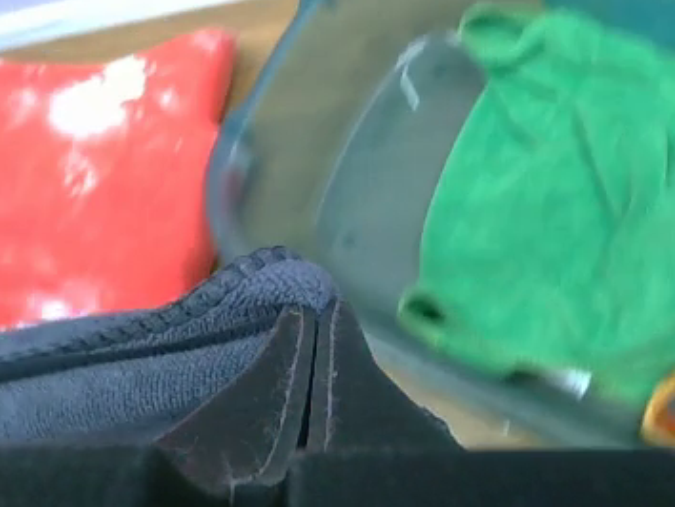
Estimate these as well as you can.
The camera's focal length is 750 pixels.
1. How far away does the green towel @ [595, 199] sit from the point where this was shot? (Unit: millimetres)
Its depth is about 391 millimetres.
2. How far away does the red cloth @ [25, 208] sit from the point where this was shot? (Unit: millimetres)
Its depth is about 517 millimetres.
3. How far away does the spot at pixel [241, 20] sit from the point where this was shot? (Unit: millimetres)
Its depth is about 553 millimetres.
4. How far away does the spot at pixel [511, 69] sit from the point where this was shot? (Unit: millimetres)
Its depth is about 440 millimetres.
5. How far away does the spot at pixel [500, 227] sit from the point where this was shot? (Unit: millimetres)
Its depth is about 419 millimetres.
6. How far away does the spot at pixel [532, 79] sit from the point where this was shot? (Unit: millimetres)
Its depth is about 433 millimetres.
